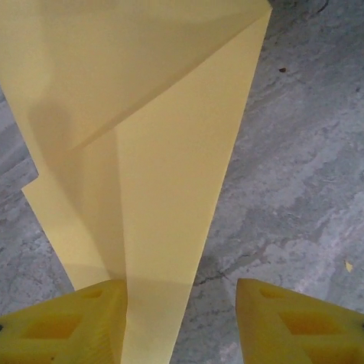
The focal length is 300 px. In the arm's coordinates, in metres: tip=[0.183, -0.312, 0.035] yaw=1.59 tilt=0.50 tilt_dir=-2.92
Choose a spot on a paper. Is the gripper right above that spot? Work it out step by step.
Paper: pixel (134, 153)
Where the gripper would land: (184, 281)
Gap right in the picture: about -0.018 m
Gap up in the picture: about 0.047 m
Picture right, in the arm's axes = (cos(yaw), sin(yaw)) = (cos(1.59), sin(1.59)) = (-0.019, 1.000)
Picture up, in the arm's axes = (-sin(yaw), cos(yaw)) = (-1.000, -0.019)
Move = gap right * picture right + gap up * picture up = -0.018 * (-0.019, 1.000) + 0.047 * (-1.000, -0.019) = (-0.047, -0.019) m
New position = tip + move = (0.183, -0.312) + (-0.047, -0.019) = (0.136, -0.331) m
Length of the move = sqrt((-0.047)^2 + (-0.019)^2) = 0.051 m
Lined up (within 0.02 m)? 0.051 >= 0.02, so no
